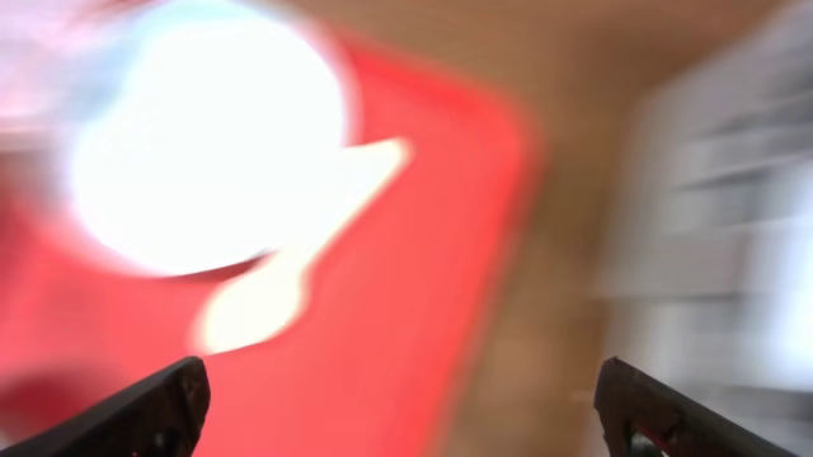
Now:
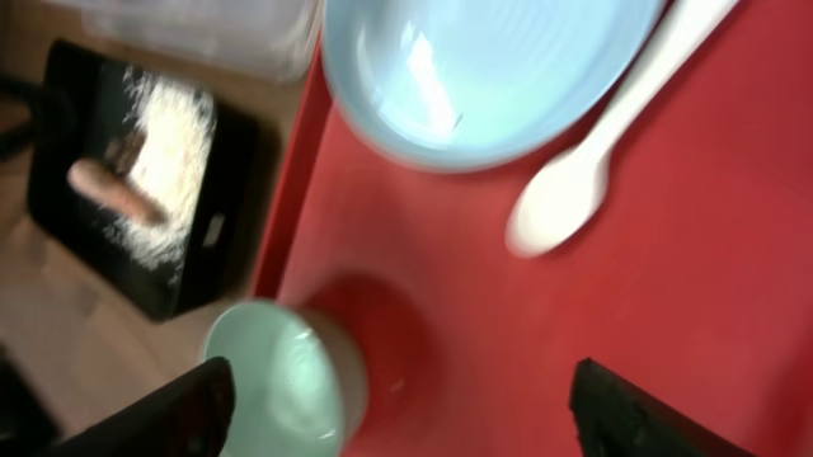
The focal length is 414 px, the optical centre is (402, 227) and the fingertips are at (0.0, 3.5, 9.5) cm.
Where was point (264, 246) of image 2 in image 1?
out of view
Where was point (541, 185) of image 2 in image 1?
[241, 290]
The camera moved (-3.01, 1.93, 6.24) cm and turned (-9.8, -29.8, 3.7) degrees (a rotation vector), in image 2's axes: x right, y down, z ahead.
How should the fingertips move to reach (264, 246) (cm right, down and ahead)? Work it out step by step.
Match in image 1: out of view, so can't triangulate
Depth ≈ 29.0 cm
Right of the camera = (x - centre x) · depth / focal length = (264 - 402) · 29.0 / 414 = -9.7 cm
Down from the camera = (y - centre y) · depth / focal length = (246 - 227) · 29.0 / 414 = 1.3 cm
From the fingertips = (right, down, depth) - fingertips = (-9.7, 1.3, 29.0) - (0.0, 3.5, 9.5) = (-9.7, -2.2, 19.5) cm
Between the fingers? no
